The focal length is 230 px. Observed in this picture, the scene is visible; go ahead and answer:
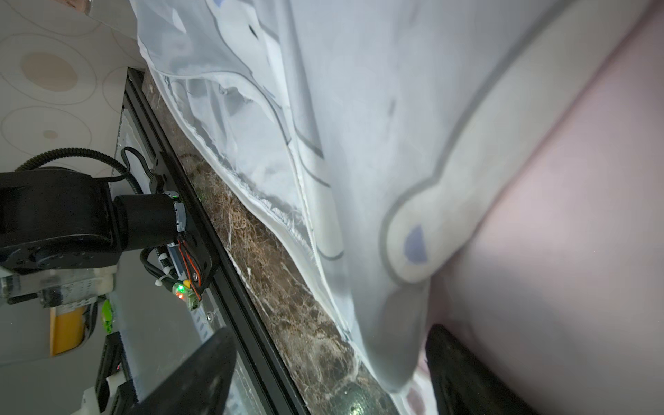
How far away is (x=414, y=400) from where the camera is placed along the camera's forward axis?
0.143m

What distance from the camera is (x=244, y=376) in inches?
9.98

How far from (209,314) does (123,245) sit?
0.120 m

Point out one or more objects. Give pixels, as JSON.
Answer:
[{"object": "grey hem", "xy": [316, 230]}]

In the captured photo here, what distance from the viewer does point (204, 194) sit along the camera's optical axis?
28.8 centimetres

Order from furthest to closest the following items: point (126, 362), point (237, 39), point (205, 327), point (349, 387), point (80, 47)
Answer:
point (126, 362) > point (80, 47) > point (205, 327) > point (349, 387) > point (237, 39)

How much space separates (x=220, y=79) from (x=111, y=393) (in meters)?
0.749

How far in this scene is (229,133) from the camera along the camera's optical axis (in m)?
0.221

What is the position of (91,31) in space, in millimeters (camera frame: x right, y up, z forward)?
(-351, 240, 341)

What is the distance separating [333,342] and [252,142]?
170mm

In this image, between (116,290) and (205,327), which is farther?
(116,290)

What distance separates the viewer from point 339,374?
183 millimetres

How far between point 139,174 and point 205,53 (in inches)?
11.80

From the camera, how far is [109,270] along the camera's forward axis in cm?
50.8

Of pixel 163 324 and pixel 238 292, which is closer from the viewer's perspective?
pixel 238 292

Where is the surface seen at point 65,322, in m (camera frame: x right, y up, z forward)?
(-0.783, -0.319, 0.686)

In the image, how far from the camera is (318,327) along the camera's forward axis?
0.632 ft

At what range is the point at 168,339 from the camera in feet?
1.207
